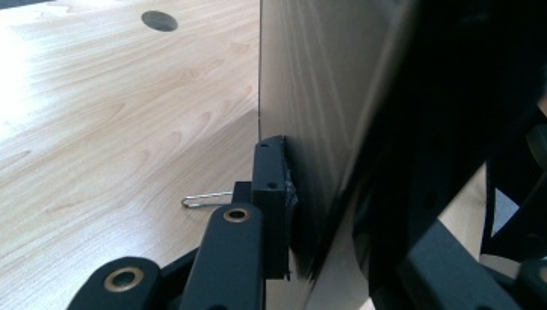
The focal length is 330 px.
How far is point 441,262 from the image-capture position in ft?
0.202

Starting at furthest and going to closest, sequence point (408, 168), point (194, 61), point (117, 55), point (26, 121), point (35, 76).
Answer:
1. point (194, 61)
2. point (117, 55)
3. point (35, 76)
4. point (26, 121)
5. point (408, 168)

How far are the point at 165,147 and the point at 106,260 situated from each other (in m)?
0.122

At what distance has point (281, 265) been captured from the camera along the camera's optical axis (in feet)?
0.286

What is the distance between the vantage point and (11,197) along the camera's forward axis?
0.805 ft

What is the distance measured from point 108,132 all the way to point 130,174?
0.176 ft

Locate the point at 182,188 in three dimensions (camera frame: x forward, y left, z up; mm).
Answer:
(304, 85, -31)

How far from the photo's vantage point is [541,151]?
392 mm

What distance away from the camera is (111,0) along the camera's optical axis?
1.470 ft

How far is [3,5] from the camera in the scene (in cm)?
36.9

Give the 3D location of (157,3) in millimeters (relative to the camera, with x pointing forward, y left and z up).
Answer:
(483, 171, 223)

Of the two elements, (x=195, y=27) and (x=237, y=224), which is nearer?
(x=237, y=224)

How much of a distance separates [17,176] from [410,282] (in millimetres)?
302

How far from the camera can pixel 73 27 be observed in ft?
1.274

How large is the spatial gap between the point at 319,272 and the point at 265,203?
0.075 feet

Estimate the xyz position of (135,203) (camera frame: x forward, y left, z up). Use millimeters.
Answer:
(278, 118, -41)

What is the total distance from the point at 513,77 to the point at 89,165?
312 mm

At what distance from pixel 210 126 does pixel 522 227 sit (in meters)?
0.457

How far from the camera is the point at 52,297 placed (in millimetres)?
216

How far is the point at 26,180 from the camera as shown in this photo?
25.7 centimetres

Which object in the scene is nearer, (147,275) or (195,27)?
(147,275)

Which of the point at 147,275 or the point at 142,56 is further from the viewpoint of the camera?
the point at 142,56

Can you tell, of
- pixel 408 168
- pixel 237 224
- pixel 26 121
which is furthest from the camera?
pixel 26 121
